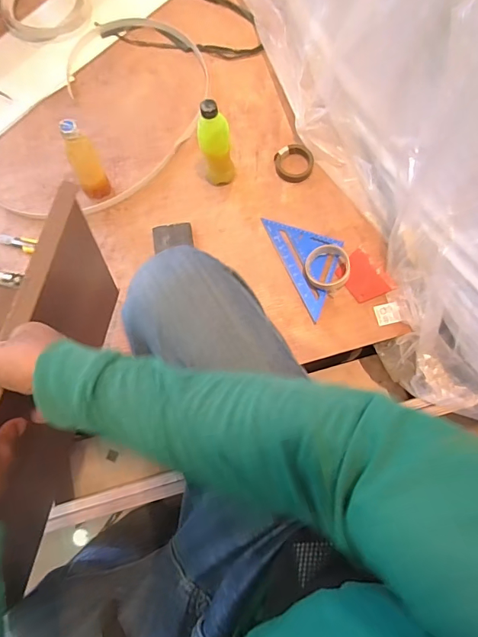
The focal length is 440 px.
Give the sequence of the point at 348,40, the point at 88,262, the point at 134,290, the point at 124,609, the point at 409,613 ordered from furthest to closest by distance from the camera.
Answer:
1. the point at 348,40
2. the point at 88,262
3. the point at 124,609
4. the point at 134,290
5. the point at 409,613

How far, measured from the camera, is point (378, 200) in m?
0.940

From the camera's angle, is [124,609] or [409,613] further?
[124,609]

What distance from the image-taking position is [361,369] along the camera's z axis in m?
1.012

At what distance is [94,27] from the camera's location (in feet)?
3.420

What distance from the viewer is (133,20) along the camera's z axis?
1047mm

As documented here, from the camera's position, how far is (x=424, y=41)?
27.07 inches

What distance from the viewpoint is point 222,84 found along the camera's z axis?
1.028 m

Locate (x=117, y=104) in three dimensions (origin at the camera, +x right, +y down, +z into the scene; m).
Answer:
(-0.281, -0.494, 1.002)

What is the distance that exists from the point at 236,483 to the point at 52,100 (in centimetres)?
103.0

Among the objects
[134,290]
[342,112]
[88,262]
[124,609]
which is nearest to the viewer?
[134,290]

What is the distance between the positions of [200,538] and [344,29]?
0.920 meters

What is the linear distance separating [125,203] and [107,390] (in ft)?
2.321

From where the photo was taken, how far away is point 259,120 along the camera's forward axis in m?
1.003

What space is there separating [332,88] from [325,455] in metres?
0.898

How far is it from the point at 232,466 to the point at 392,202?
0.778 meters

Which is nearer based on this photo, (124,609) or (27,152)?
(124,609)

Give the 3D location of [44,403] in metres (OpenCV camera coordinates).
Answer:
(-0.161, 0.070, 0.361)

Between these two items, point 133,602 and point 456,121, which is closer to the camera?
point 133,602

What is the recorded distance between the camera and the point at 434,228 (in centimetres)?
80.3

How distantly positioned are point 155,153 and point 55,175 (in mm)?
226

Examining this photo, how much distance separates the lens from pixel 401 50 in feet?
2.384

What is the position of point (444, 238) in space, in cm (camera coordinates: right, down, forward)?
(37.3, -14.5, 79.0)
